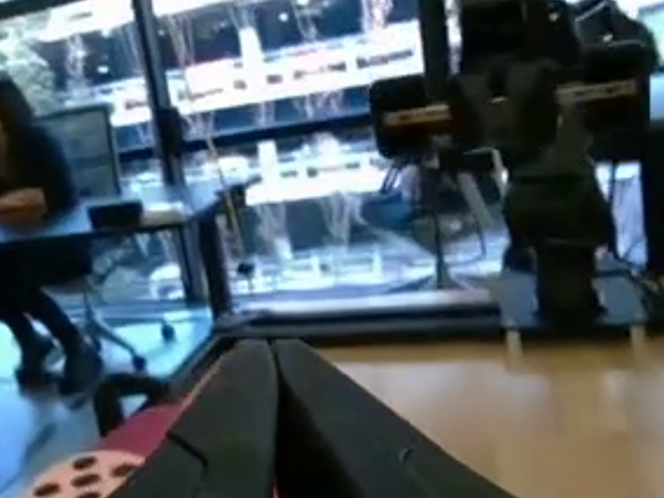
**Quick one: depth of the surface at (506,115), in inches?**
Close to 22.2 inches.

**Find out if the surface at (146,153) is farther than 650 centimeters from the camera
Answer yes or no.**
no

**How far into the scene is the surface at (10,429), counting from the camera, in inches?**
Its depth is about 93.4 inches.

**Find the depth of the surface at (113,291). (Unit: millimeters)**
I'd say 3066 millimeters.

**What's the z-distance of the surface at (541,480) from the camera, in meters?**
Around 0.532 meters.

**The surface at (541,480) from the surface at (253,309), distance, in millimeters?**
About 436 millimeters, straight-line.

